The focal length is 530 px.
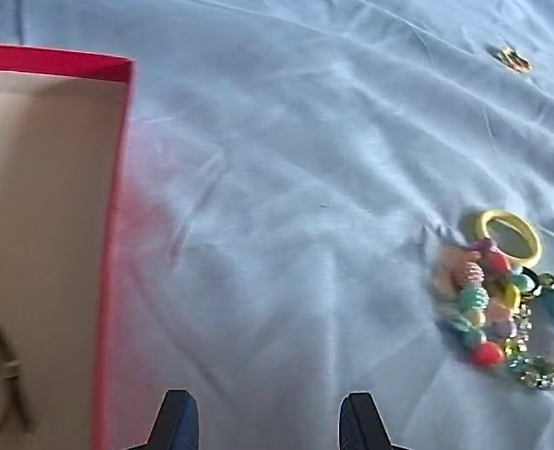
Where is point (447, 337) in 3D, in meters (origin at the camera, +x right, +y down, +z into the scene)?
(0.073, 0.047, 0.213)

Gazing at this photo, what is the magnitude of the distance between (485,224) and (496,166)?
0.059 m

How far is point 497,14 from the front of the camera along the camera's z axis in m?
0.488

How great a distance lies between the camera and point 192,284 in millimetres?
202

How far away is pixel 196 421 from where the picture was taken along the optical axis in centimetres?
11.0

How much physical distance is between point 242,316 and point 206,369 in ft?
0.087

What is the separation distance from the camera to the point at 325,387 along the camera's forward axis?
0.183m

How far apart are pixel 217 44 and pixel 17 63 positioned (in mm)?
124

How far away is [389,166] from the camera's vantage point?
28.4 cm

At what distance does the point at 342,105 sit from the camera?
12.08 inches

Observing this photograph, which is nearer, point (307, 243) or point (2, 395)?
point (2, 395)

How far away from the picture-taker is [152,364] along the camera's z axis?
0.578ft

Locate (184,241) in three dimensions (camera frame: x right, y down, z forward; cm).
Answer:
(-3.8, 0.7, 21.6)

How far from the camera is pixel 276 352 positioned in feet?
0.621

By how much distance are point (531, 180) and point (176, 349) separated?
248mm

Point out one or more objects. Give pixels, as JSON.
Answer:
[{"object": "red box", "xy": [113, 242]}]

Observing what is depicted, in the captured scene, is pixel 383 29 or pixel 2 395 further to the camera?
pixel 383 29

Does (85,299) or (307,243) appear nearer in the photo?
(85,299)
